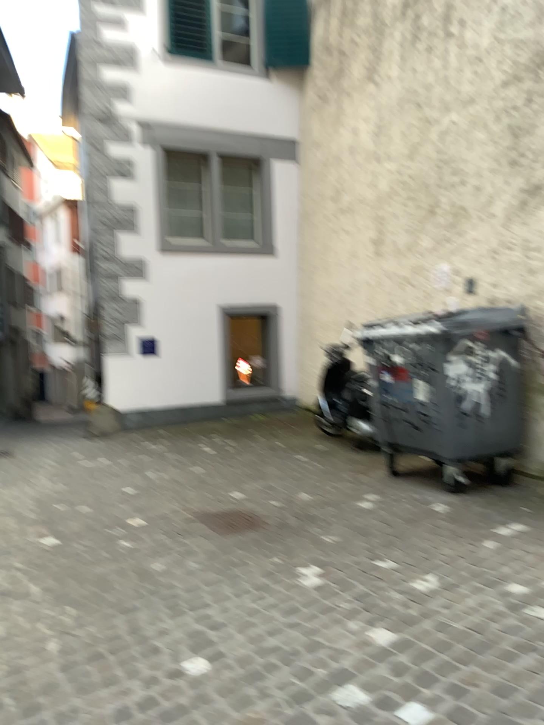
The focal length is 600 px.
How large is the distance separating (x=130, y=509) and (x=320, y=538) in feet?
5.24

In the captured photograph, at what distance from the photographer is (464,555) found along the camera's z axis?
325 cm

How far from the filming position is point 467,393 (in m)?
4.28

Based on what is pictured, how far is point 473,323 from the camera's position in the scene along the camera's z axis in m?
4.32

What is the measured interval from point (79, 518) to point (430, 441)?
265 centimetres

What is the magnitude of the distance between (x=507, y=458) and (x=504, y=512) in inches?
21.3

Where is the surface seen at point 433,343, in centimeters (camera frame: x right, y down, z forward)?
(119, -9, 438)

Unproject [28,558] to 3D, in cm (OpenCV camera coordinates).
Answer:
(-150, 126, 372)

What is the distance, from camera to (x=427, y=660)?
2.29m

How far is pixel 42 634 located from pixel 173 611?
62 centimetres

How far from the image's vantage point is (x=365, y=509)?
13.9ft

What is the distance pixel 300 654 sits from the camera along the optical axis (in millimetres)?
2398

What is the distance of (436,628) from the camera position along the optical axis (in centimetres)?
251

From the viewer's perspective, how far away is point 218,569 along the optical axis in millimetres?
3395

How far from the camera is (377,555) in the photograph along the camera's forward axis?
336cm

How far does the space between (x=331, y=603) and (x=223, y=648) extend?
1.92ft

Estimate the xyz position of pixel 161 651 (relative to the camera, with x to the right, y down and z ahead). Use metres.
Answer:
(-0.47, 1.28, 2.59)
